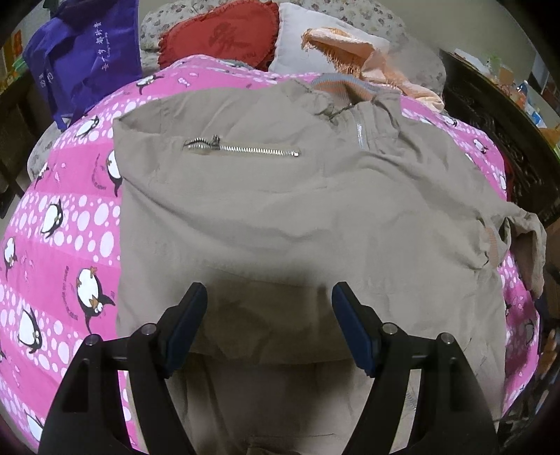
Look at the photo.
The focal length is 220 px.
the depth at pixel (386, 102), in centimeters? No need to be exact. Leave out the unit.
18
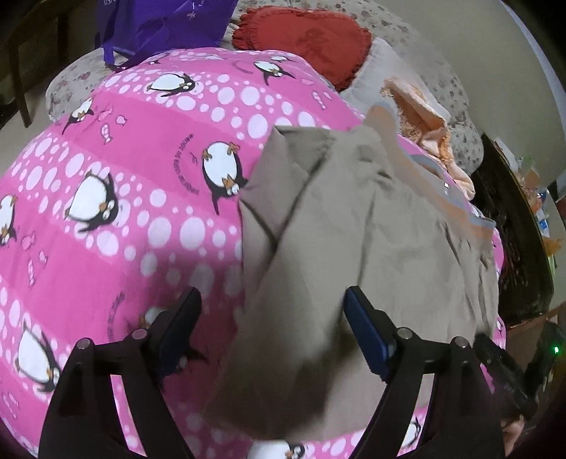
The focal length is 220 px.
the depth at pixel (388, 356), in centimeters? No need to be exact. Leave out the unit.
6
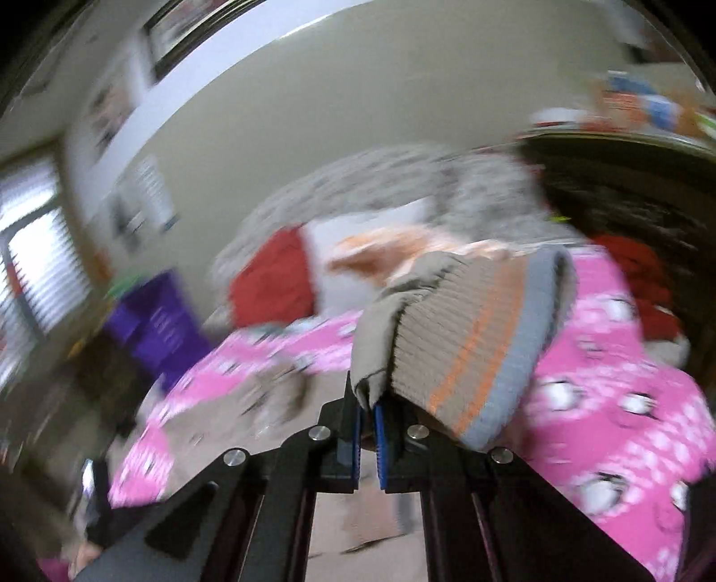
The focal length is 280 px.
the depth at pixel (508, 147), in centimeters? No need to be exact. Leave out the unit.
87
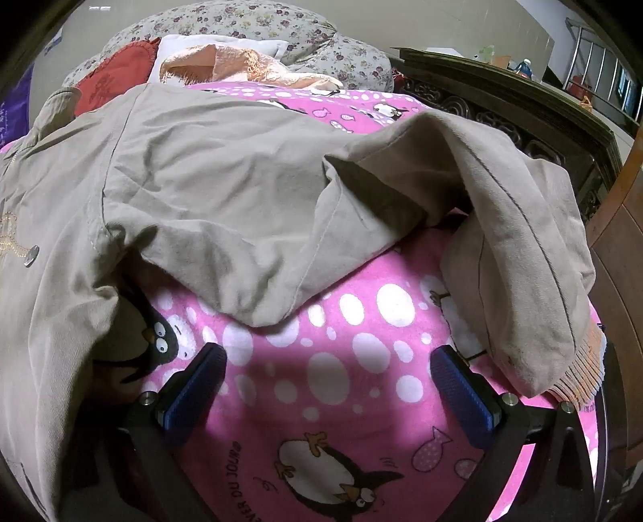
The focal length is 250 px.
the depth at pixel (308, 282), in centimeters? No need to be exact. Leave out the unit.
9
